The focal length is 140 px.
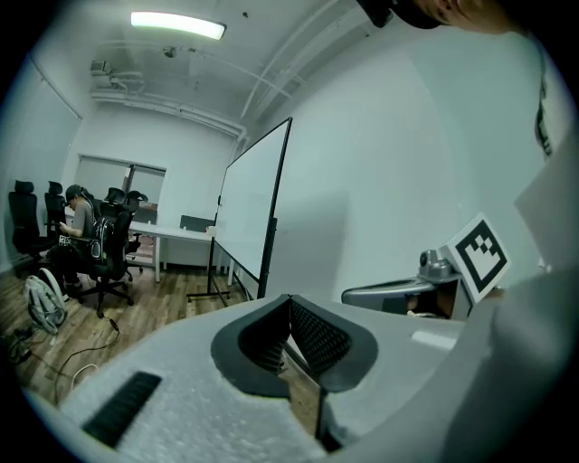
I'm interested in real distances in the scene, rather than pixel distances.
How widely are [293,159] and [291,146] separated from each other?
25.3cm

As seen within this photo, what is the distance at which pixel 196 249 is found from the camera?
7.488 ft

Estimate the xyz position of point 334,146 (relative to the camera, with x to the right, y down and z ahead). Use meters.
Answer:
(0.355, -0.670, 0.972)

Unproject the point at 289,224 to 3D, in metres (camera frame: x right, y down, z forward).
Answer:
(-0.010, -0.043, 1.281)

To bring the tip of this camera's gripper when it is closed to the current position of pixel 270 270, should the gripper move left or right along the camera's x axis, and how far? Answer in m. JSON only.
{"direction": "left", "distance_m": 0.224}

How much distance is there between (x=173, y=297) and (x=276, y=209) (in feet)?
5.667

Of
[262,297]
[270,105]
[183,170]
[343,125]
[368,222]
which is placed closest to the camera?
[262,297]

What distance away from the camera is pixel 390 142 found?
2.029 ft

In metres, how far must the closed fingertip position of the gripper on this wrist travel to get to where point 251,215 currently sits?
0.720

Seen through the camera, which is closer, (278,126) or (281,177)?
(278,126)

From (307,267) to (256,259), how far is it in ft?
1.568

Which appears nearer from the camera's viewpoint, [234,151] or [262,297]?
[262,297]

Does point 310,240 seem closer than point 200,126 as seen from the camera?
Yes

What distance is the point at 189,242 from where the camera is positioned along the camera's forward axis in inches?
86.50

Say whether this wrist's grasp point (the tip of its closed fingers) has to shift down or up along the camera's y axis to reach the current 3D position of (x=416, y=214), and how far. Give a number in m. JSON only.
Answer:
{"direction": "up", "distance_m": 0.121}

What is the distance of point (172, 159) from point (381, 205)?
317.1 cm

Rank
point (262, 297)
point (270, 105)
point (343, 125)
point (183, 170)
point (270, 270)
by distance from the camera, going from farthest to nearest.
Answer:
point (270, 105) > point (183, 170) > point (270, 270) > point (343, 125) > point (262, 297)

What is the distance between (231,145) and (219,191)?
3.505 ft

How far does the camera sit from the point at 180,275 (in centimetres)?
189.7

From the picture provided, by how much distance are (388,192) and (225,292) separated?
208.6 cm

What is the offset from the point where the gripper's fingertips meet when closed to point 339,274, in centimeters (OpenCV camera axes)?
(29.9, 22.7, 68.5)

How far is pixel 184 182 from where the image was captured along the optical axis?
208.7 centimetres

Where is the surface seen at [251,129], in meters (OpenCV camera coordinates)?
(-0.892, -2.337, 2.730)

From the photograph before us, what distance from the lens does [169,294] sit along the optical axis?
4.391 ft

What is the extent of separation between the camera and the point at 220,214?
1402mm

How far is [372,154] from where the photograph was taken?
2.337 ft

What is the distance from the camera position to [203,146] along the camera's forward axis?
221.2 centimetres
